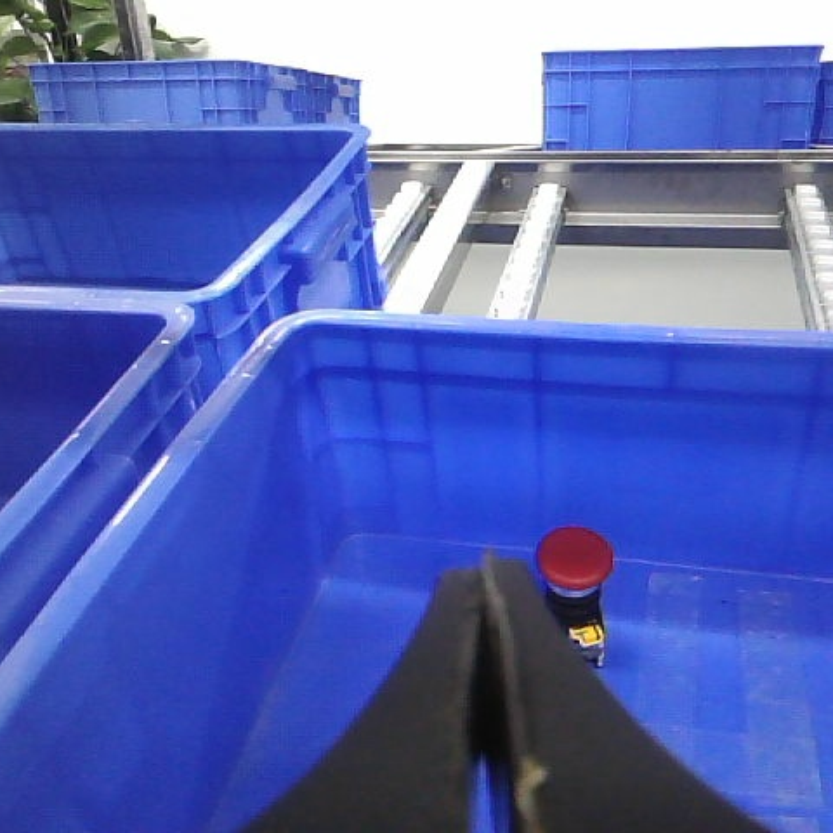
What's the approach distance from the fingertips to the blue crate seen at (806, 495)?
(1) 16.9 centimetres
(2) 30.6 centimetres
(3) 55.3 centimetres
2

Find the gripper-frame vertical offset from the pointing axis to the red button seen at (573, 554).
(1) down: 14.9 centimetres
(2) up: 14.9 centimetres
1

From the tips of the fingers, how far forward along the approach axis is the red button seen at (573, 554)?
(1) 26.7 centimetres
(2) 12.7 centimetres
1

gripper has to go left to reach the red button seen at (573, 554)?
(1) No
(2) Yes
1

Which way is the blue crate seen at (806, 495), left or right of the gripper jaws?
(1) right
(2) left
1

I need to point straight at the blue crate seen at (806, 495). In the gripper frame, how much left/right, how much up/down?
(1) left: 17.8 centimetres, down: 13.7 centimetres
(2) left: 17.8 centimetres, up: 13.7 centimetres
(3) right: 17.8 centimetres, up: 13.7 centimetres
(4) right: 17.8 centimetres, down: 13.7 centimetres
4

